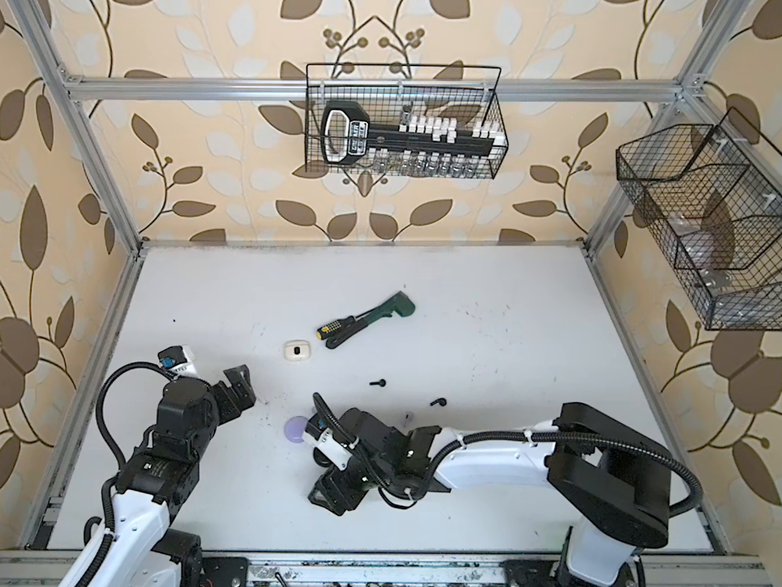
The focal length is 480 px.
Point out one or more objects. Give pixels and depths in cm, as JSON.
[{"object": "green rivet gun tool", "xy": [333, 332], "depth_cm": 103.2}, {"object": "black socket set holder", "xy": [348, 133], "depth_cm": 84.8}]
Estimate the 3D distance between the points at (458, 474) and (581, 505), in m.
0.152
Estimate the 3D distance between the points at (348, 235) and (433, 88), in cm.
43.7
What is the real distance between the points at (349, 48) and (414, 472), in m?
0.738
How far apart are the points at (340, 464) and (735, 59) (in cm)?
99.2
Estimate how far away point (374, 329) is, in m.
1.066
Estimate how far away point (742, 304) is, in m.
0.650
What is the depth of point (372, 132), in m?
0.843
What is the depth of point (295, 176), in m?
1.109
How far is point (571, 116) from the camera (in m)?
0.994
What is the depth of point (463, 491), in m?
0.596
